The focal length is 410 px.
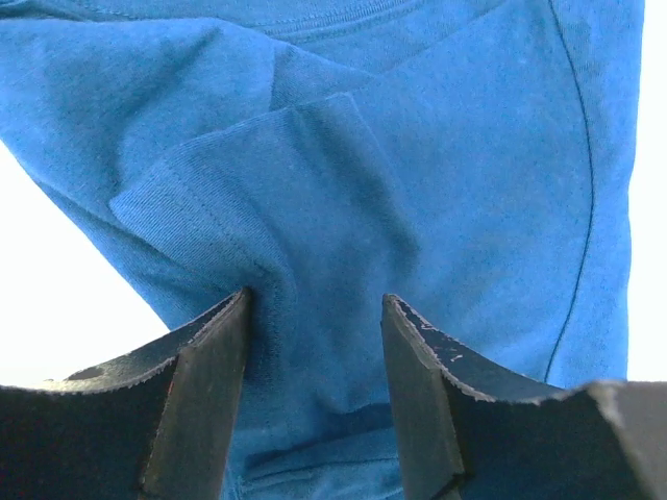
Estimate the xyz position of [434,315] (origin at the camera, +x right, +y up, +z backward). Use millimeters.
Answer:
(43, -26, -171)

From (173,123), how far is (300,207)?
0.163 ft

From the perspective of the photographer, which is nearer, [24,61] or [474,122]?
[24,61]

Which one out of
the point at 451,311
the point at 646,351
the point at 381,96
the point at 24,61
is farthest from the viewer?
the point at 646,351

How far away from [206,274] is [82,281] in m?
0.041

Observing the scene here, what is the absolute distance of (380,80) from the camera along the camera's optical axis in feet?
0.498

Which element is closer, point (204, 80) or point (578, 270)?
point (204, 80)

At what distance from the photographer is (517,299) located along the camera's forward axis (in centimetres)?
18.2

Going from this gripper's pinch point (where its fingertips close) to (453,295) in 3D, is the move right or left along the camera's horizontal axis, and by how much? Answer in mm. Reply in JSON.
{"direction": "right", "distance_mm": 57}

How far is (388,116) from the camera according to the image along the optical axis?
0.153 meters

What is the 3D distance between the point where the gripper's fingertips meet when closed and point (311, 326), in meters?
0.011

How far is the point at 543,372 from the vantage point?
19.4cm

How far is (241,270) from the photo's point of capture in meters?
0.137

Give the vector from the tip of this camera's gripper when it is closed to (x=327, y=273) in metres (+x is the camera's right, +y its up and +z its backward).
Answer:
(0.004, 0.010, -0.004)

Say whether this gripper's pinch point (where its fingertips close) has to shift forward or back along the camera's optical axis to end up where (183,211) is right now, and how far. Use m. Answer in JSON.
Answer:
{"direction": "back", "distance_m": 0.022}

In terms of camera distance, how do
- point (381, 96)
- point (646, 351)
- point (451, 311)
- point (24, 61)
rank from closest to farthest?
point (24, 61) < point (381, 96) < point (451, 311) < point (646, 351)

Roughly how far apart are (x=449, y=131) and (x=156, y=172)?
10.9 centimetres

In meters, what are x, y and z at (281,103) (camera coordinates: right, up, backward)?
(-0.017, 0.052, -0.141)

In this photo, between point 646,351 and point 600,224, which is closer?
point 600,224

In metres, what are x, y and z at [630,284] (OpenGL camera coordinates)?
(0.153, -0.017, -0.207)

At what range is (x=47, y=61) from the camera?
4.56 inches

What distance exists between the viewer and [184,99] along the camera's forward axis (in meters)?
0.131

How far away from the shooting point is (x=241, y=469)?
0.511 feet

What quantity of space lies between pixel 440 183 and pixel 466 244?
0.092 ft

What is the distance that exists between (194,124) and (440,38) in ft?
0.332

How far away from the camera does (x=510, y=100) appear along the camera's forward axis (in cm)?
16.9
